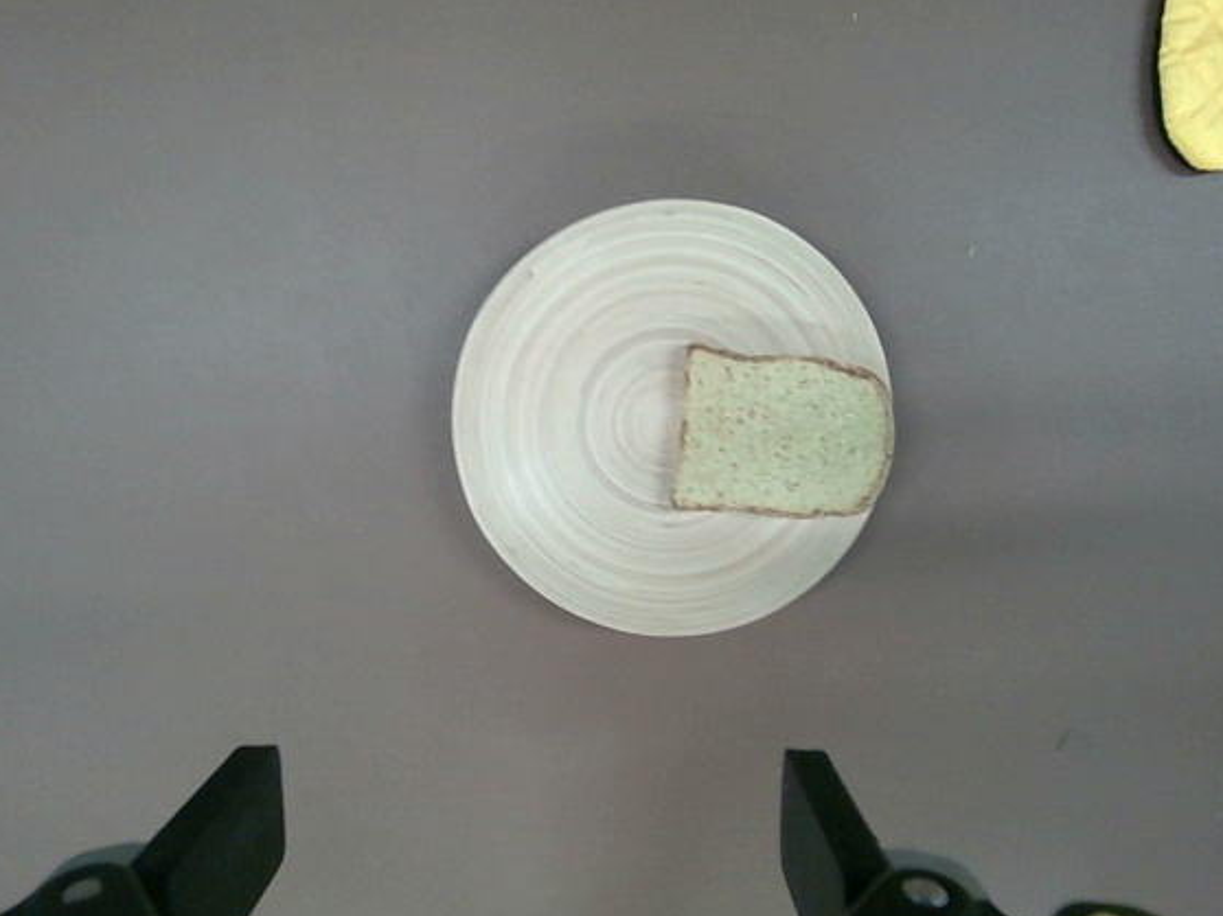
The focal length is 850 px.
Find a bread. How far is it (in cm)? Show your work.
Location: (785, 434)
Opposite edges: (682, 426), (891, 447)
Span in the image = √((891 − 682)² + (447 − 426)²) = 210 px
Actual span ≈ 14.0 cm
Distance = focal length × actual span ÷ span in the image = 850 × 14.0 ÷ 210 = 56.7 cm
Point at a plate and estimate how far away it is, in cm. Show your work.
Location: (570, 369)
Opposite edges: (633, 633), (699, 202)
Span in the image = √((699 − 633)² + (633 − 202)²) = 436 px
Actual span ≈ 30.3 cm
Distance = focal length × actual span ÷ span in the image = 850 × 30.3 ÷ 436 = 59.1 cm
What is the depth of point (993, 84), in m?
0.581
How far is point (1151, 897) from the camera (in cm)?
66.5
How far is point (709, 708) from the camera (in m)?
0.654
